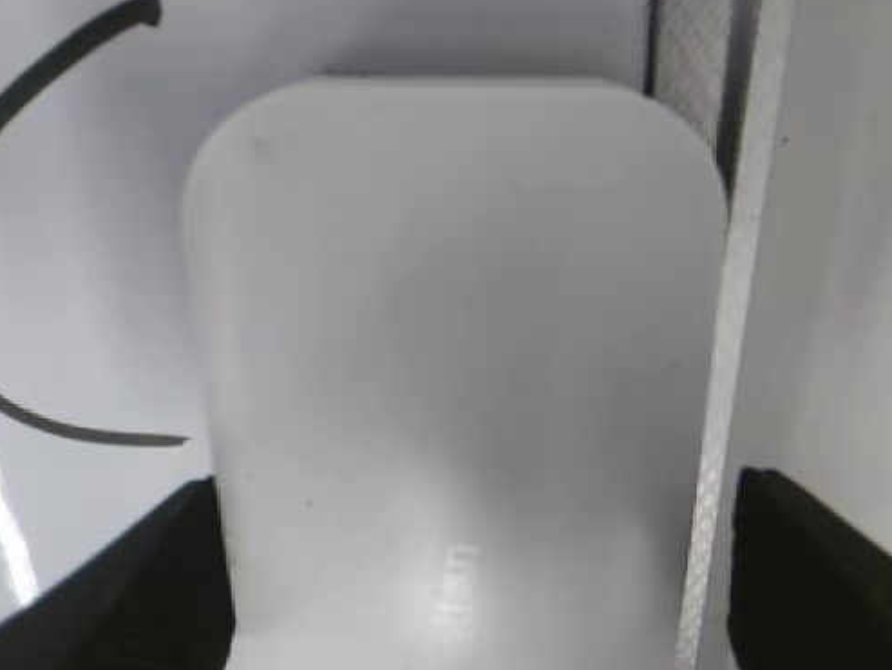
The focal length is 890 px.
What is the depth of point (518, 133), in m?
0.095
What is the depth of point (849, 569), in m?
0.092
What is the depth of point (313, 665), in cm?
12.1
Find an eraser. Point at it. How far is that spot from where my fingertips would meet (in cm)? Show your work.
Where the fingertips would meet: at (482, 535), depth: about 12.1 cm
Eraser: at (451, 402), depth: about 10.6 cm
Forward = object depth - fingertip depth = 10.6 - 12.1 = -1.5 cm
Right of the fingertips: about -0.4 cm
Down from the fingertips: about -1.9 cm
Distance = sqrt(forward^2 + right^2 + down^2) = sqrt((-1.5)^2 + (-0.4)^2 + (-1.9)^2) = 2.5 cm
